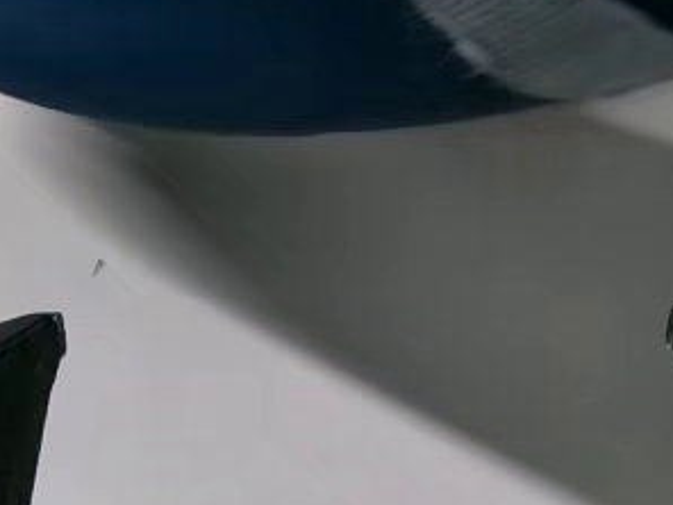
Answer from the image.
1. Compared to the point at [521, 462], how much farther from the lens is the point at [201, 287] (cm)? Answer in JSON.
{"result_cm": 4.7}
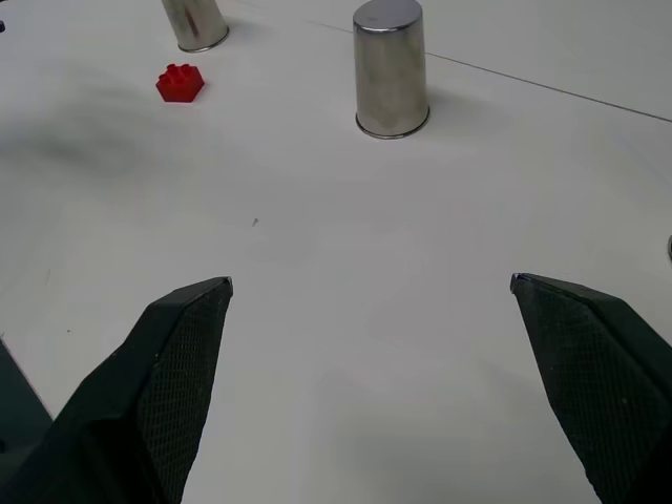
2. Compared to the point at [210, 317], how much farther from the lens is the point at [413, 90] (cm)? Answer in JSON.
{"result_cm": 20.6}
